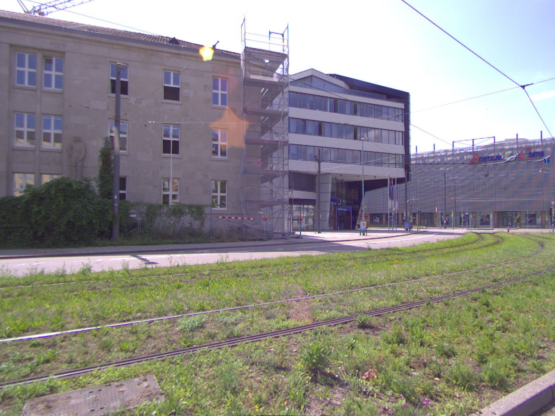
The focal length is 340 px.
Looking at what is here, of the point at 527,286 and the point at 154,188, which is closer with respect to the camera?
the point at 527,286

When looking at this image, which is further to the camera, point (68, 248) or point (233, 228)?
point (233, 228)

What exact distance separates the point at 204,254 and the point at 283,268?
5457mm

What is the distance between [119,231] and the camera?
59.5ft

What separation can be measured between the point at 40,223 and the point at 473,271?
17.4 m

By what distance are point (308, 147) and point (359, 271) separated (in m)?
42.5

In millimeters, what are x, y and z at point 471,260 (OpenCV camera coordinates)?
(6641, 1747, 11705)

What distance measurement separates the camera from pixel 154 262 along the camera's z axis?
1181 cm

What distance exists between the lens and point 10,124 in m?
20.1

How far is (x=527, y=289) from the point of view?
6.36 m

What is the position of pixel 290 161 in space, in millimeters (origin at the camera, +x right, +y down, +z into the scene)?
(1923, -6408, 48703)

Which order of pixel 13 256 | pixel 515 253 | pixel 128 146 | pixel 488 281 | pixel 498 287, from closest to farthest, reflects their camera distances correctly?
1. pixel 498 287
2. pixel 488 281
3. pixel 13 256
4. pixel 515 253
5. pixel 128 146

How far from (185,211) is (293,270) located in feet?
39.1

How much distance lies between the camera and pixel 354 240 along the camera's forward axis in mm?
24494

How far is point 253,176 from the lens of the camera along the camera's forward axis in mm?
24597

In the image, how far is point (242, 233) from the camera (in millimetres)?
21884

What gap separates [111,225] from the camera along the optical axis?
17.2 meters

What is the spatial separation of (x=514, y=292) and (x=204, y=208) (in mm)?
19555

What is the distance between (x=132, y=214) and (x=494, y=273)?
52.6 feet

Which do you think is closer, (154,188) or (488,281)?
(488,281)

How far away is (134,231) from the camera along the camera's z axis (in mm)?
17864

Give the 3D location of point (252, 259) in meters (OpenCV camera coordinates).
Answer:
(-0.87, 1.67, 11.63)

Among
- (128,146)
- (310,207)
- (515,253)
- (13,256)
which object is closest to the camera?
(13,256)
